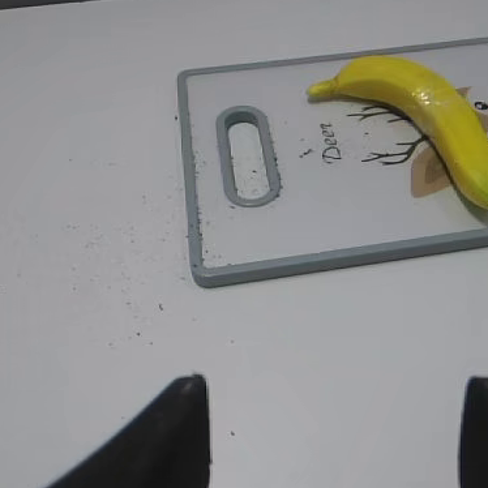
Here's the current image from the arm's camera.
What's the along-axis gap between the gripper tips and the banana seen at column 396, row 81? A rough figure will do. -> 401 millimetres
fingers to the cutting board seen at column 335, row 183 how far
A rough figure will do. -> 352 millimetres
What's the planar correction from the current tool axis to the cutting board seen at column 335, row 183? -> right by 5 millimetres; down by 40 millimetres
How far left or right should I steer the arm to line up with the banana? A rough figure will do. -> right by 51 millimetres
